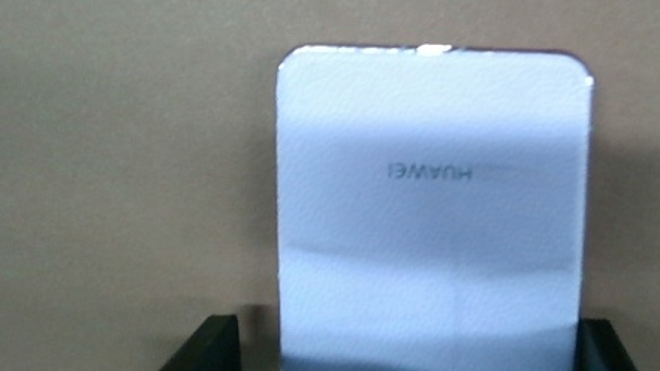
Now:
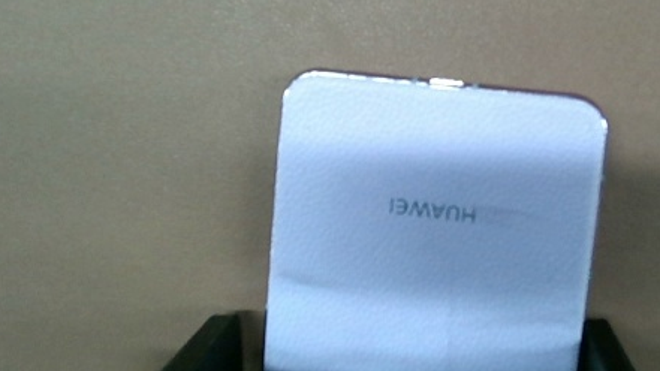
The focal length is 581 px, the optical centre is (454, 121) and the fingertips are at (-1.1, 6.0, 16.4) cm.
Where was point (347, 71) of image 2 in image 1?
[338, 43]
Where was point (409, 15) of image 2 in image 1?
out of view
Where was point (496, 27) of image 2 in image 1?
out of view
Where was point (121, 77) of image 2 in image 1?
[111, 37]
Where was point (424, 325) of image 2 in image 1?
[430, 281]
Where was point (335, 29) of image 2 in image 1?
out of view
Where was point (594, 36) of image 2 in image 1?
out of view
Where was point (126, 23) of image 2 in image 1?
out of view
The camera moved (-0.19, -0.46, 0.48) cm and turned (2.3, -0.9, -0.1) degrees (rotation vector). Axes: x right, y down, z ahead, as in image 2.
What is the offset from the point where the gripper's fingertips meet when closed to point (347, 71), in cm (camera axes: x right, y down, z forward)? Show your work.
Same point in image 1: (338, 43)
Lens distortion: small
Corrected for the turn = (338, 43) rotated by (-2.3, 0.9, 0.1) degrees = (348, 67)
Shift in y = 67 − 71 = -4 px, too small to triangulate
Estimated depth ≈ 14.8 cm
Right of the camera = (x − centre x) × depth ÷ focal length = (347 − 454) × 14.8 ÷ 581 = -2.7 cm
Down from the camera = (y − centre y) × depth ÷ focal length = (71 − 121) × 14.8 ÷ 581 = -1.3 cm
Offset = (right, down, depth) − fingertips = (-2.7, -1.3, 14.8) − (-1.1, 6.0, 16.4) = (-1.6, -7.3, -1.6) cm
Between the fingers? no
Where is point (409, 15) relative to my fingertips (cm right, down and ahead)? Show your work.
Same point in image 1: out of view, so can't triangulate
Estimated depth ≈ 14.7 cm
Right of the camera = (x − centre x) × depth ÷ focal length = (409 − 454) × 14.7 ÷ 581 = -1.1 cm
Down from the camera = (y − centre y) × depth ÷ focal length = (15 − 121) × 14.7 ÷ 581 = -2.7 cm
Offset = (right, down, depth) − fingertips = (-1.1, -2.7, 14.7) − (-1.1, 6.0, 16.4) = (0.0, -8.7, -1.7) cm
Between the fingers? no
